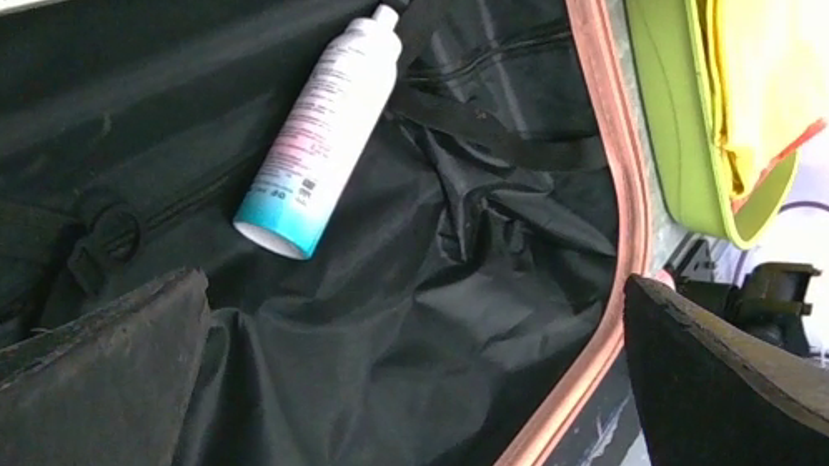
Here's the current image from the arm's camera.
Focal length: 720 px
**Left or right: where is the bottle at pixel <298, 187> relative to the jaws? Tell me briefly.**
I'm going with left.

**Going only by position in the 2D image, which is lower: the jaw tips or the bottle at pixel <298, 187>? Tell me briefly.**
The jaw tips are lower in the 2D image.

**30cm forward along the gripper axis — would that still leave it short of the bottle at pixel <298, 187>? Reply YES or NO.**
NO

